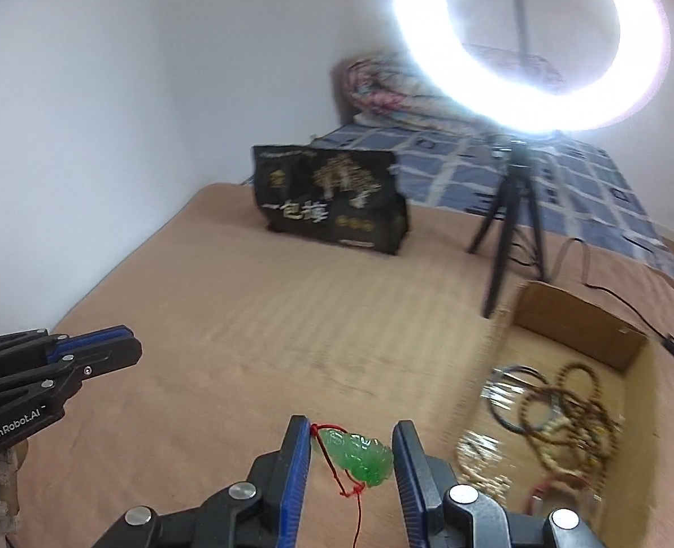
Q1. Is it more than 50 mm from the camera to the green pendant at (359, 455)? Yes or no?
A1. Yes.

Q2. Is it more than 120 mm from the camera to point (613, 462)? Yes or no?
A2. Yes.

Q3. Is it more than 130 mm from the camera to the cardboard box at (576, 334)? Yes or no?
A3. Yes.

Q4. Is it more than 100 mm from the camera to point (553, 522)? Yes or no?
A4. No.

Q5. Is it more than 200 mm from the camera to point (482, 266)? Yes or no?
A5. Yes.

